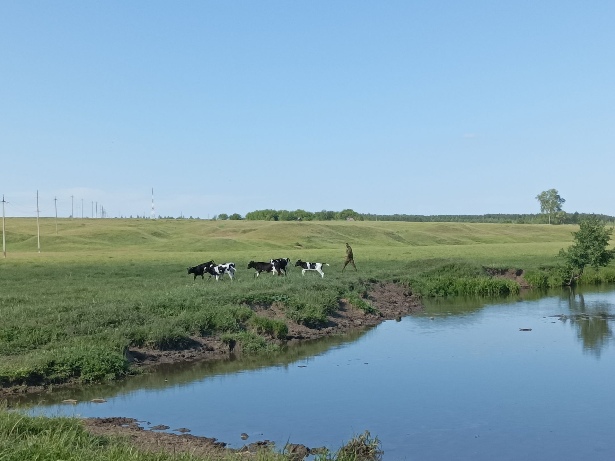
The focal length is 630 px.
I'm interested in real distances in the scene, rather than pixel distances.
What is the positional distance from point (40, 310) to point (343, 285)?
1238 cm

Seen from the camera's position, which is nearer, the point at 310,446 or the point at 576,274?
the point at 310,446

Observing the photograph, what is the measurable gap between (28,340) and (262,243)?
5794cm

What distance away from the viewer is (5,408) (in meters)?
9.89

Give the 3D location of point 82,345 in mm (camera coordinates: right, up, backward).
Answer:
(-5252, -2683, -14720)

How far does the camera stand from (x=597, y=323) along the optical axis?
71.8 ft

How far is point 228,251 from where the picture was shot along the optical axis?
212 ft

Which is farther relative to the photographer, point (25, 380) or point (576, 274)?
point (576, 274)

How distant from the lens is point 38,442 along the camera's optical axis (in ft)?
24.7

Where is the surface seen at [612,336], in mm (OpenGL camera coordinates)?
(9434, -3290, -19513)

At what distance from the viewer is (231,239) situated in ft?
246

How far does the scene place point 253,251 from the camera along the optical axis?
63.2m

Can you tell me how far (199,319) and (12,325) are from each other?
4.92 m

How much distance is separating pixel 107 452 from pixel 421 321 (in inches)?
664

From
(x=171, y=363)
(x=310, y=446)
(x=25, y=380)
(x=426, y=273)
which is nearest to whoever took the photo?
(x=310, y=446)

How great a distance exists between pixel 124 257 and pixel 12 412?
4395 centimetres

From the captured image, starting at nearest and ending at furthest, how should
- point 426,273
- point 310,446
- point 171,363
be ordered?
point 310,446 < point 171,363 < point 426,273

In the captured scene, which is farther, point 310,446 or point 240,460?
point 310,446

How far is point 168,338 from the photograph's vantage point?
55.5 ft

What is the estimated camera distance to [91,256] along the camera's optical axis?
53.7 m

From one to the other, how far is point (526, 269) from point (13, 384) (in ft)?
99.3

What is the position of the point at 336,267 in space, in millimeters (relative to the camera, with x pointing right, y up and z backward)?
(1792, -2297, -38749)

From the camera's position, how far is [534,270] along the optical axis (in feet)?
118
